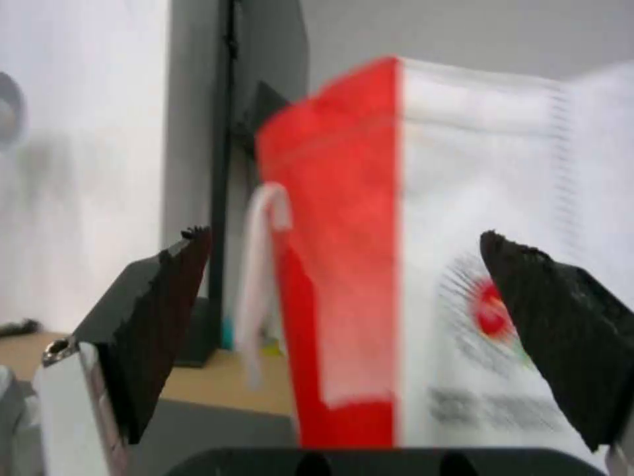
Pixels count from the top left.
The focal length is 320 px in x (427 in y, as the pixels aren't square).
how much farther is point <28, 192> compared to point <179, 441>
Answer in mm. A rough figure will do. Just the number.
405
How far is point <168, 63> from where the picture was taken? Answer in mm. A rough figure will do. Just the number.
799
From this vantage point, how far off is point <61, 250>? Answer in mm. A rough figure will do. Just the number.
831
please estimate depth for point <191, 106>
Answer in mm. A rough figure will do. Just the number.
899
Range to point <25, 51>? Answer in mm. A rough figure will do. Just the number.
835
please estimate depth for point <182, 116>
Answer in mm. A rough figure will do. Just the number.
864
